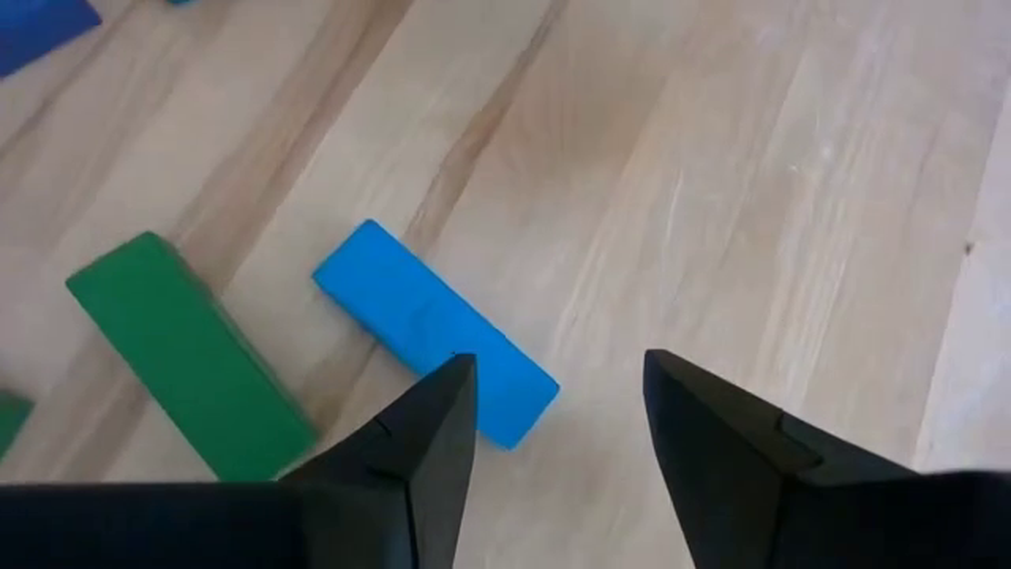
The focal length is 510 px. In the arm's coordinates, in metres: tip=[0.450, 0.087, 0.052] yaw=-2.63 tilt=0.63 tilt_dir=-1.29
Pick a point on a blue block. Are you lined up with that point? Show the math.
Blue block: pixel (435, 331)
Where the gripper would land, going straight down: (520, 385)
Gap right in the picture ≈ -0.024 m
Gap up in the picture ≈ 0.014 m
Picture right, in the arm's axes = (cos(yaw), sin(yaw)) = (cos(-2.63), sin(-2.63)) = (-0.872, -0.490)
Picture up, in the arm's axes = (-sin(yaw), cos(yaw)) = (0.490, -0.872)
Move = gap right * picture right + gap up * picture up = -0.024 * (-0.872, -0.490) + 0.014 * (0.490, -0.872) = (0.028, 0.000) m
Target = tip + move = (0.450, 0.087) + (0.028, 0.000) = (0.478, 0.087) m
Distance to move = sqrt(0.028^2 + 0.000^2) = 0.028 m
Lined up (within 0.02 m)? 0.028 >= 0.02, so no
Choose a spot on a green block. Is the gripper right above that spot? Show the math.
Green block: pixel (191, 356)
Where the gripper would land, going straight down: (520, 385)
Gap right in the picture ≈ -0.087 m
Gap up in the picture ≈ 0.005 m
Picture right, in the arm's axes = (cos(yaw), sin(yaw)) = (cos(-2.63), sin(-2.63)) = (-0.872, -0.490)
Picture up, in the arm's axes = (-sin(yaw), cos(yaw)) = (0.490, -0.872)
Move = gap right * picture right + gap up * picture up = -0.087 * (-0.872, -0.490) + 0.005 * (0.490, -0.872) = (0.078, 0.038) m
Target = tip + move = (0.450, 0.087) + (0.078, 0.038) = (0.528, 0.125) m
Distance to move = sqrt(0.078^2 + 0.038^2) = 0.087 m
Lined up (within 0.02 m)? 0.087 >= 0.02, so no
